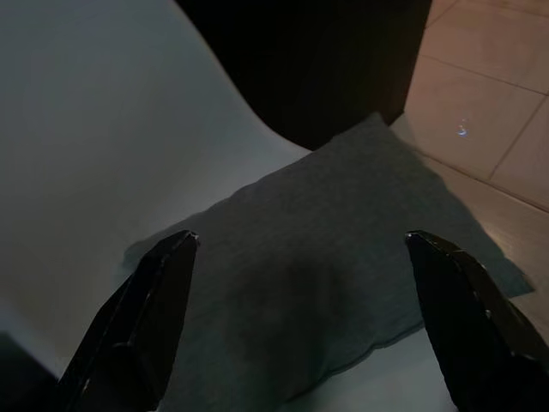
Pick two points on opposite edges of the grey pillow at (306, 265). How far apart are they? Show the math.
Physical span ≈ 24.0 cm
Opposite edges: (265, 176), (353, 363)
Apparent span = √((353 − 265)² + (363 − 176)²) = 207 px
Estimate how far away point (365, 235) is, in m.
0.37
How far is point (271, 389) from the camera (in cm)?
33.4
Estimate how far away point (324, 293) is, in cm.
35.5
